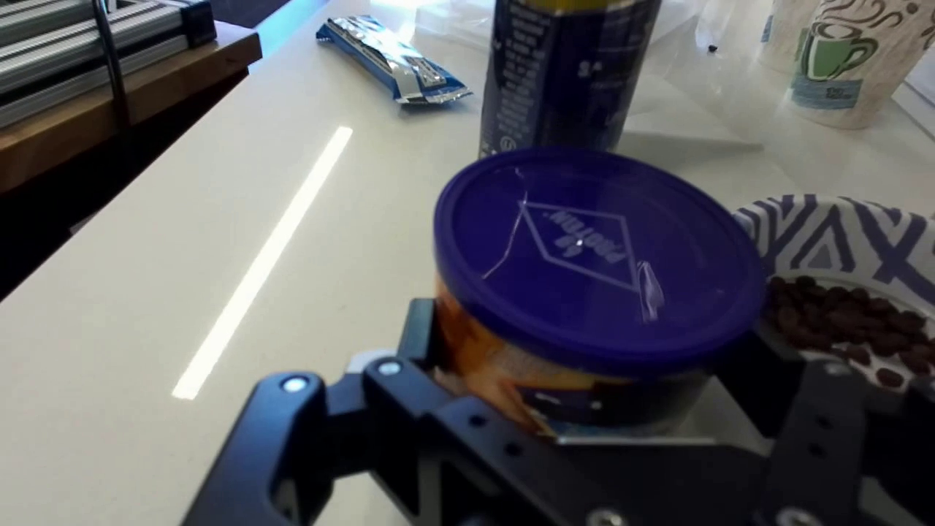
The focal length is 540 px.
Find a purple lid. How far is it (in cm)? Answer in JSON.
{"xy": [599, 261], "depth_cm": 13.1}
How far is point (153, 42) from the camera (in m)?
0.504
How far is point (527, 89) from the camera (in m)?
0.187
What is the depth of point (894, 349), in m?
0.216
